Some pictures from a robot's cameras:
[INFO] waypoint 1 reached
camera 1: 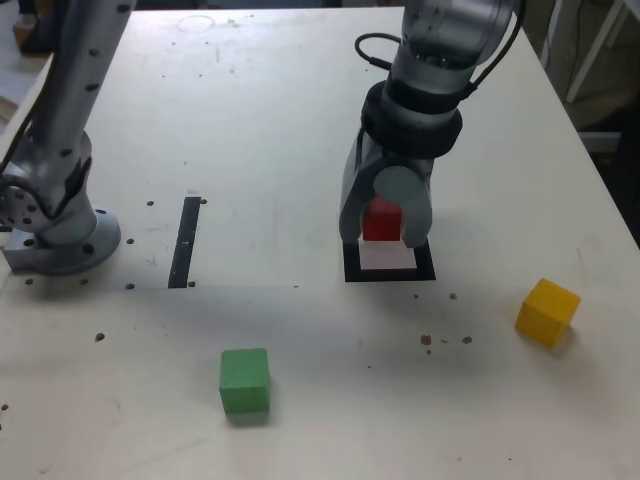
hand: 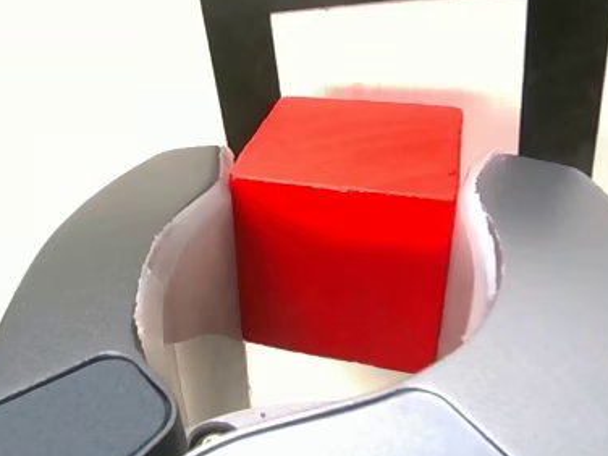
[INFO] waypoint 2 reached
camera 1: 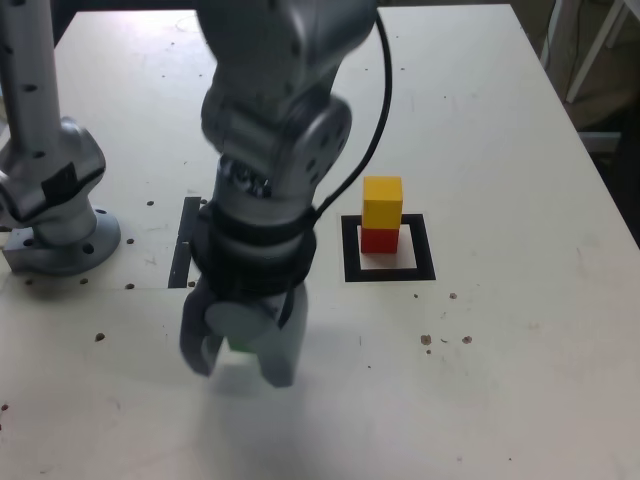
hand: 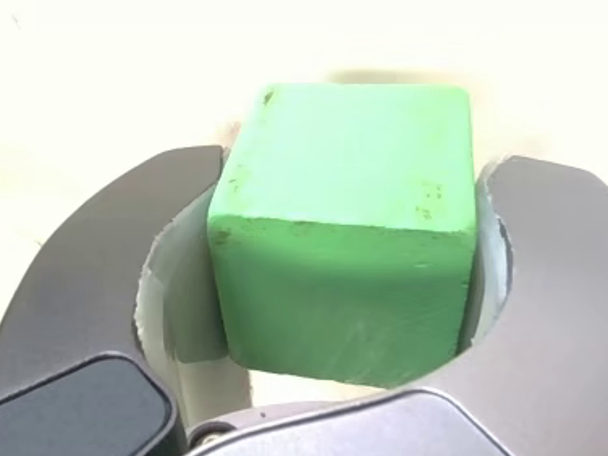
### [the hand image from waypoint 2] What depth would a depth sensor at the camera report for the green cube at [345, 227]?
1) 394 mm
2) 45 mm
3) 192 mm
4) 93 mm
4

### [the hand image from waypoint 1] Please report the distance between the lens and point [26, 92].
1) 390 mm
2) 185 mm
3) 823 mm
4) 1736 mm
2

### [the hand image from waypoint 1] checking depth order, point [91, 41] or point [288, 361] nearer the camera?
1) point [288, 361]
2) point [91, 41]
2

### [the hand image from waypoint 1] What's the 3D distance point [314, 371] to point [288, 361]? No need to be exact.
10 mm.

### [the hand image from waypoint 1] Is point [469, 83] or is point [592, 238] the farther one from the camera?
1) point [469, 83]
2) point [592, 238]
1

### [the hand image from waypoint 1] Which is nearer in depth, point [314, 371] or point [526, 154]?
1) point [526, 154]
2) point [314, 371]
1

